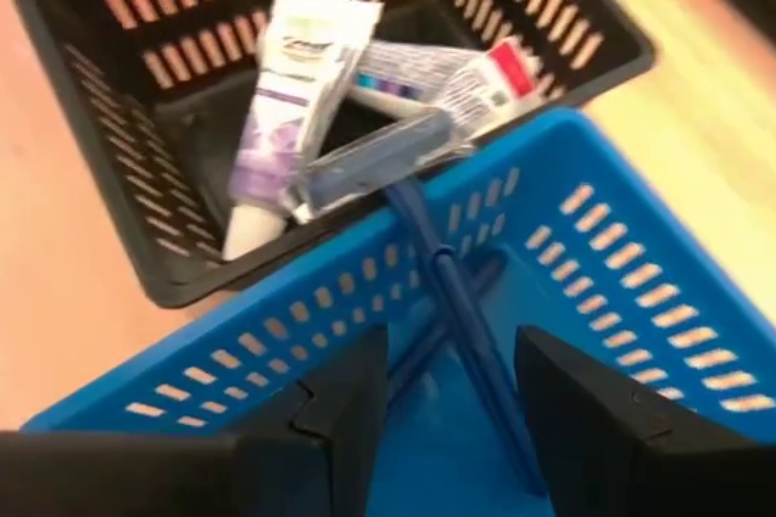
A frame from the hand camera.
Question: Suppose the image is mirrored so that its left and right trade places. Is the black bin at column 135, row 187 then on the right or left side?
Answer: right

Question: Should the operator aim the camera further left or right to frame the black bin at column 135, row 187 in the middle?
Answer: left

